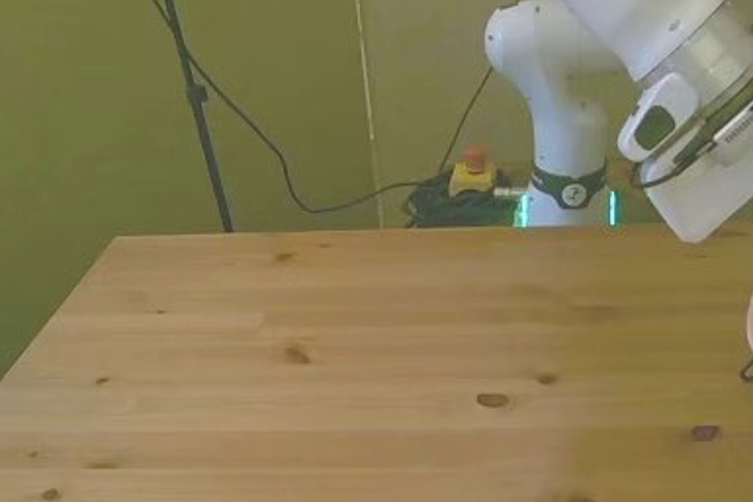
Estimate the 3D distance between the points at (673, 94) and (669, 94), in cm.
0.3
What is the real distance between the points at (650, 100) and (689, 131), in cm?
3.7
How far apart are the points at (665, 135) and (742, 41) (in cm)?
8.1
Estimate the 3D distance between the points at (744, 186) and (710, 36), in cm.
11.7
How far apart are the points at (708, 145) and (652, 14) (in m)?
0.11
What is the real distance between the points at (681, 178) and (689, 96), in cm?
6.7
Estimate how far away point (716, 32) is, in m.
0.54
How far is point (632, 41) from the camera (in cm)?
55.9
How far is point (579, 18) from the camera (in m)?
0.57
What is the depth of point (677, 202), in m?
0.60
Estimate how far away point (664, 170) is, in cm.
58.8
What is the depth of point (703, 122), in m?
0.58
